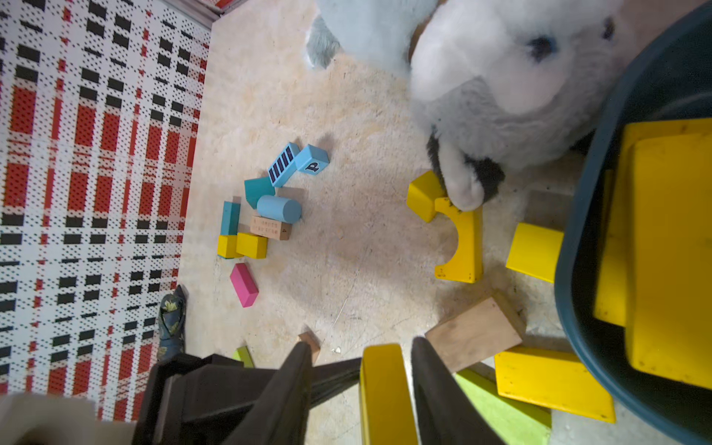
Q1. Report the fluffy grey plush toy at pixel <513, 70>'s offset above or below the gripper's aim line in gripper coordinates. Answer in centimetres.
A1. up 9.4 cm

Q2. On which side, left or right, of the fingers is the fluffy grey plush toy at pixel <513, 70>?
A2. right

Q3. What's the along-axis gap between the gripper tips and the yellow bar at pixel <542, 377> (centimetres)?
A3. about 3.9 cm

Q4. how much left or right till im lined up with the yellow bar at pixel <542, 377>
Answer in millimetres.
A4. right 117 mm

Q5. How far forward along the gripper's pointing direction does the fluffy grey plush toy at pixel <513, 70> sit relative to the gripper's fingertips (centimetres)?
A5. about 7.2 cm

